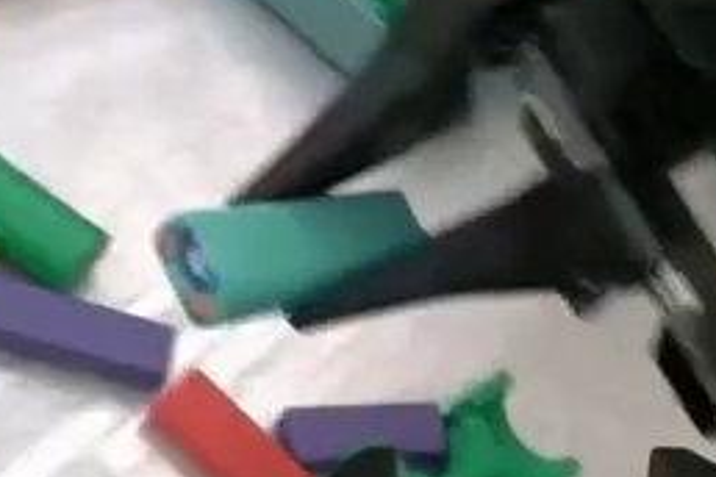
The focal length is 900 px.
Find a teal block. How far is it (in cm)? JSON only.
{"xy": [323, 253], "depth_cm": 20.7}
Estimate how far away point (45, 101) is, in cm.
40.8
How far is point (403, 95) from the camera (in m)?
0.208
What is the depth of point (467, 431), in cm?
38.9
